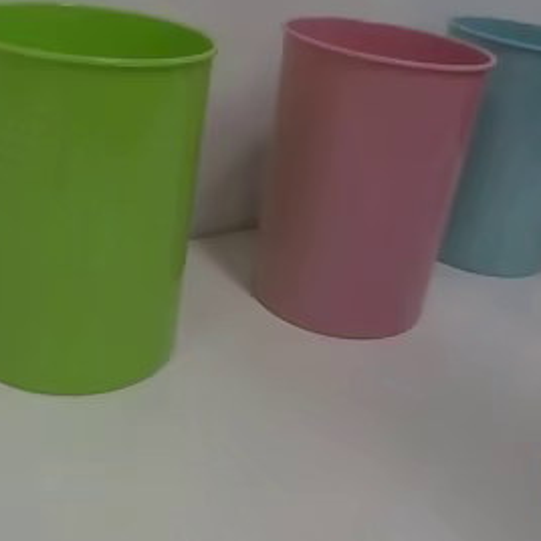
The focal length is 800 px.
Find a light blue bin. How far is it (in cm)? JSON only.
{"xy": [539, 107], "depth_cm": 65.5}
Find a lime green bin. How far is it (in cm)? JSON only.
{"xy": [75, 160], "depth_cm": 42.3}
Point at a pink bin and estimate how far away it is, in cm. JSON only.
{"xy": [368, 152], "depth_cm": 52.5}
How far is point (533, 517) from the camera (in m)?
0.44
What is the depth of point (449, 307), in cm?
66.0
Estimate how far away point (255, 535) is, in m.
0.41
